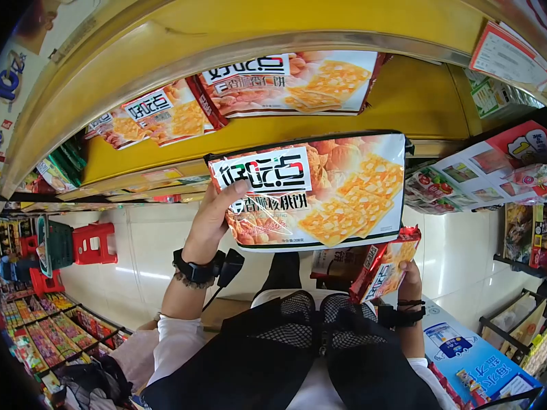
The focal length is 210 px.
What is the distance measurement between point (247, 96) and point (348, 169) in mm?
176

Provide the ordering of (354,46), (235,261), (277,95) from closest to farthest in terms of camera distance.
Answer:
(354,46)
(277,95)
(235,261)

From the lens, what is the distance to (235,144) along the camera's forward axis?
0.32 metres

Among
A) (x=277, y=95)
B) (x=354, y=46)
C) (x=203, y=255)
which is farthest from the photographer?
(x=203, y=255)

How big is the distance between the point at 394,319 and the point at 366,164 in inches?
14.39

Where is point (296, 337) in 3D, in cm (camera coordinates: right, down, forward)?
(2.9, 19.0, 25.7)

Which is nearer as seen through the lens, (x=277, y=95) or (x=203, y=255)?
(x=277, y=95)

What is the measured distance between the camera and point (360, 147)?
181 millimetres

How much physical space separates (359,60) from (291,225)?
0.21m

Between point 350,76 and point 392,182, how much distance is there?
13.4 centimetres

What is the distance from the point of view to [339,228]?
0.23 meters

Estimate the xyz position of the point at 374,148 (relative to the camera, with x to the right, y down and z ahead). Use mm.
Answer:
(96, -53, 178)

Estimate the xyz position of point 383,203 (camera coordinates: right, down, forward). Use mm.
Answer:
(119, 0, 207)

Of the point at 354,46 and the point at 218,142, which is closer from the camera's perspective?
the point at 354,46

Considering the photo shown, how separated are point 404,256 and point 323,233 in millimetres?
191

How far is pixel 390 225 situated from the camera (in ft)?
0.72

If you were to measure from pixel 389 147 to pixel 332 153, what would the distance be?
57 mm

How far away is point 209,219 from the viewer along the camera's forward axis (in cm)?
25.2

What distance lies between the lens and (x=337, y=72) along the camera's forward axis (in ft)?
0.67

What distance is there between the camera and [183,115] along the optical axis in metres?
0.27

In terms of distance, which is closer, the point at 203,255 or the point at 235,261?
the point at 203,255

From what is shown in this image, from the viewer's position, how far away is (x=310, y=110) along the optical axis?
0.935 feet

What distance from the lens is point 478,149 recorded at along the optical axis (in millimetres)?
197
